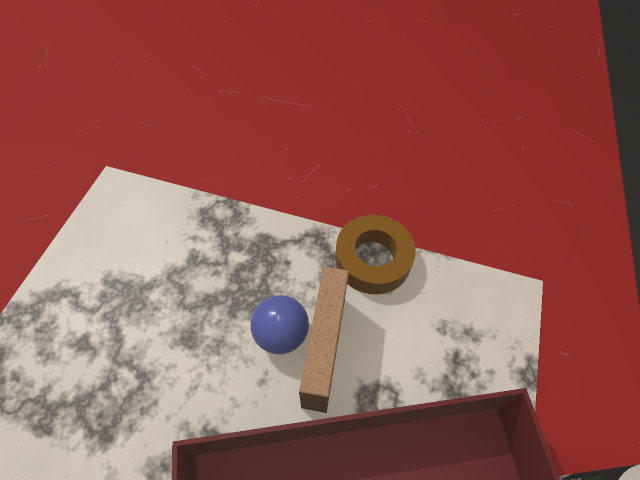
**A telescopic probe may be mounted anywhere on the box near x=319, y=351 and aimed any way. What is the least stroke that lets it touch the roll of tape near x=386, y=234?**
12 millimeters.

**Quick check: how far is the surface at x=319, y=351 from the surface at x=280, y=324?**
35 millimeters.

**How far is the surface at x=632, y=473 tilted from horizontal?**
90 degrees.

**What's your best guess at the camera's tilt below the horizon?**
59 degrees.

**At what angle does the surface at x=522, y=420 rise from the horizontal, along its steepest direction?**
90 degrees.

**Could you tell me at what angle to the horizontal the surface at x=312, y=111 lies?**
0 degrees.

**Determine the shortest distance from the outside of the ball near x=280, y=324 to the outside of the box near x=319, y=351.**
4 millimeters.

